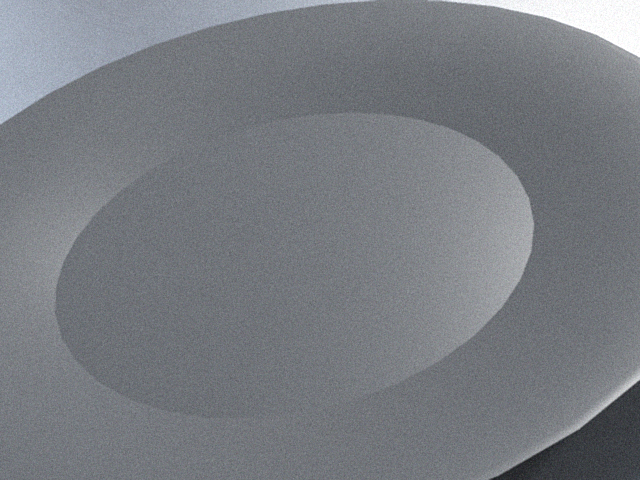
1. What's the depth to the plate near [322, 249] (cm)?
The plate near [322, 249] sits about 39.3 centimeters away.
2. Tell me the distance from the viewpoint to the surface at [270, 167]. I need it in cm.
Depth: 43.5 centimeters.
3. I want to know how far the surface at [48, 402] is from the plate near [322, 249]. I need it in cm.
Straight line: 9.7 centimeters.
